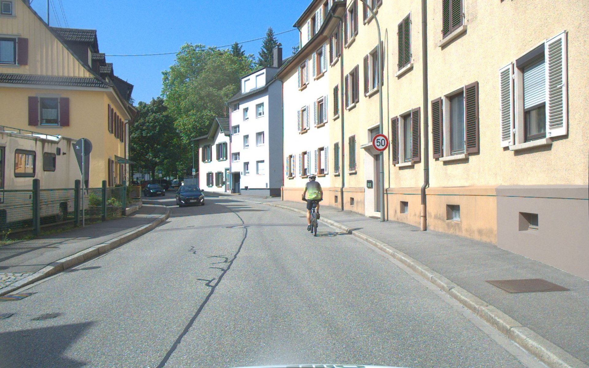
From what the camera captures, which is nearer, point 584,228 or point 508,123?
point 584,228

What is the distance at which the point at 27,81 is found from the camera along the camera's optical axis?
75.9 ft

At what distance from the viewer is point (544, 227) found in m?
8.25

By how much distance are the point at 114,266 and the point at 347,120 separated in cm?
1565

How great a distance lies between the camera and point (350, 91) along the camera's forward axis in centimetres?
2329

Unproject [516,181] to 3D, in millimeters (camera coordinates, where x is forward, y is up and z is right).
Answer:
(9542, -14, 4184)

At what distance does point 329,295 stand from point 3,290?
5.50m

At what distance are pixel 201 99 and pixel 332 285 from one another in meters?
73.7

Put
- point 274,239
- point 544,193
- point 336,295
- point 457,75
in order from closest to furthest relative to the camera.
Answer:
point 336,295
point 544,193
point 457,75
point 274,239

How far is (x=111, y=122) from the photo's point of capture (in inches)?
1059

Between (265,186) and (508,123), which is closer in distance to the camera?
(508,123)

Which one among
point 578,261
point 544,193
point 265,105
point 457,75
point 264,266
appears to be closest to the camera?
point 578,261

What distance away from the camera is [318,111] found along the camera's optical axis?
1191 inches

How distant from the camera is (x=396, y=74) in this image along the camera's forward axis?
54.0ft

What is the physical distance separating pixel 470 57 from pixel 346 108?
39.5 feet

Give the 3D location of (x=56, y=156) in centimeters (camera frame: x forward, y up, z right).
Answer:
(1797, 86, -879)

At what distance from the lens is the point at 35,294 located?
25.6 feet

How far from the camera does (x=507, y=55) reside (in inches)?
387

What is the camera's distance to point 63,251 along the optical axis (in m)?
11.4

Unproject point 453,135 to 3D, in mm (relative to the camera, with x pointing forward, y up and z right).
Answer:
(12759, 1125, 3974)

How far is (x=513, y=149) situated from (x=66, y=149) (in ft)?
52.6

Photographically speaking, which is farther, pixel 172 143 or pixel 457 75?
pixel 172 143

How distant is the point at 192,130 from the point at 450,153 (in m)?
64.4
